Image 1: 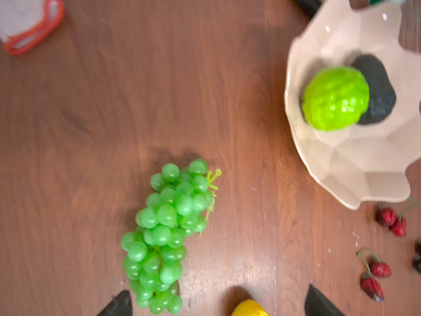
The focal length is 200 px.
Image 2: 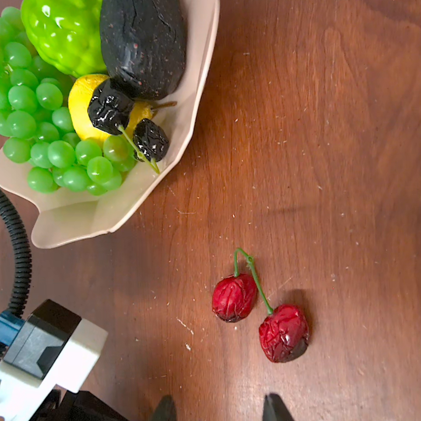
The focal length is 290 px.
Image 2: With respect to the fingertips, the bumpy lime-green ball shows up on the left side of the frame.
